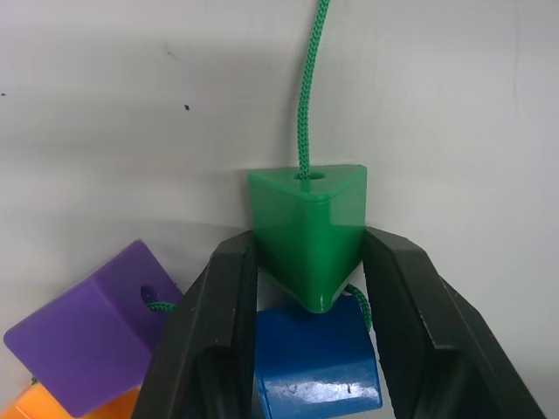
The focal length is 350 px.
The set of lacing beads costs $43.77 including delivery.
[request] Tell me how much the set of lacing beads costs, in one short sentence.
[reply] The set of lacing beads costs $43.77.
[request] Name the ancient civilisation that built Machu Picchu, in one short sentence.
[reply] Machu Picchu was built by the Inca.
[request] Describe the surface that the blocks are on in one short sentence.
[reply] The blocks are on a plain, whitish surface with a few small dark specks.
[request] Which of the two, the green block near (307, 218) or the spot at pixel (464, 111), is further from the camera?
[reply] spot at pixel (464, 111)
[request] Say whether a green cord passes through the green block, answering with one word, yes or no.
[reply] Yes
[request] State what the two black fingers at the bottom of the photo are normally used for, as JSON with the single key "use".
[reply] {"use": "gripping and holding objects"}
